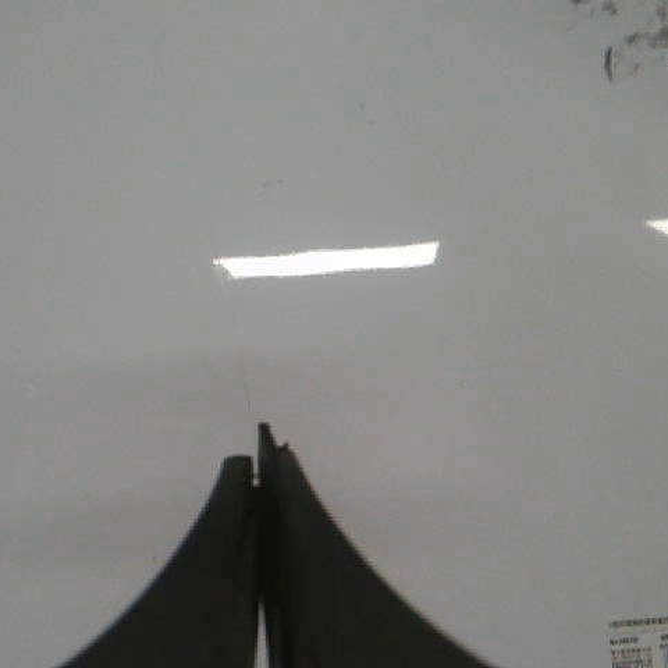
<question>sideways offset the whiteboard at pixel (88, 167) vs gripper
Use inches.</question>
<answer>left 3.2 in</answer>
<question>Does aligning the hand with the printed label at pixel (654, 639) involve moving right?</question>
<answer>yes</answer>
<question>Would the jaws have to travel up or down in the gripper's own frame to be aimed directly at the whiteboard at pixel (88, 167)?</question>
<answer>up</answer>
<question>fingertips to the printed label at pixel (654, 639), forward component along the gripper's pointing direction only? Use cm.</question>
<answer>15.1 cm</answer>
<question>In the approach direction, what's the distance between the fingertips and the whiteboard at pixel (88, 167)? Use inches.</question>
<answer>8.9 in</answer>
